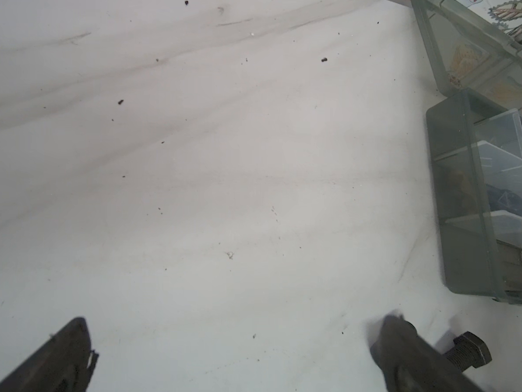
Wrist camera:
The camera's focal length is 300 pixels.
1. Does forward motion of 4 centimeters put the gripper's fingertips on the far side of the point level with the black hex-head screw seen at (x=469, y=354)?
No
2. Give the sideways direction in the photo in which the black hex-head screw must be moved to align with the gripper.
left
